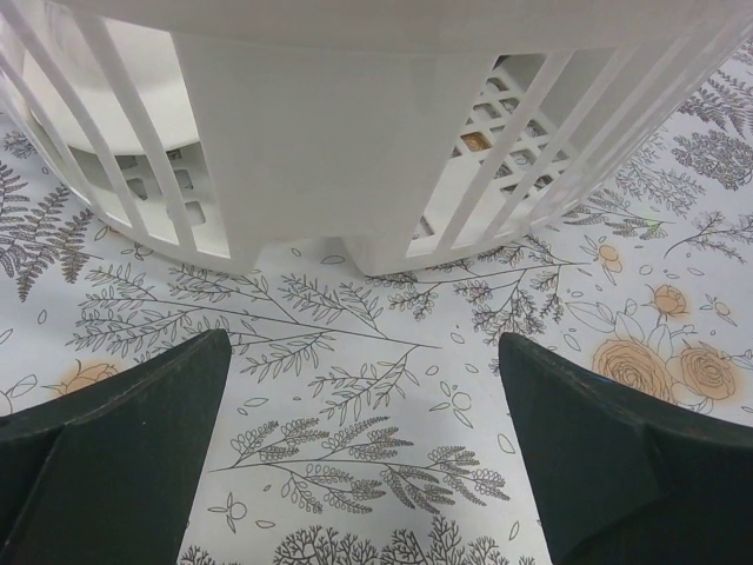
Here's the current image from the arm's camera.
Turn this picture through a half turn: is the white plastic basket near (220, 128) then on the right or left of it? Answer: Right.
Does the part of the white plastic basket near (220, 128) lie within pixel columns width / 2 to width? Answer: No.
